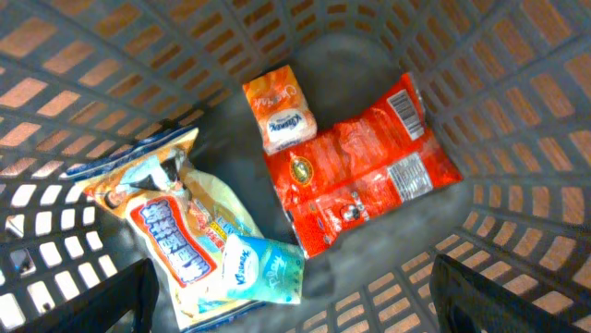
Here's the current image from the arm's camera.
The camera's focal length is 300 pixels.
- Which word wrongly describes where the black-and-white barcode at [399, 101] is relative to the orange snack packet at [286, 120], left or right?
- Left
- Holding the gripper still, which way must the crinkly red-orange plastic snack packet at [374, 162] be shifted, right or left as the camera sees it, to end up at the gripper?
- Left
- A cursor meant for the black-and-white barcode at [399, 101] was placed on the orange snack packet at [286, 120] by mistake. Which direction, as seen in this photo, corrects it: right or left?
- Right
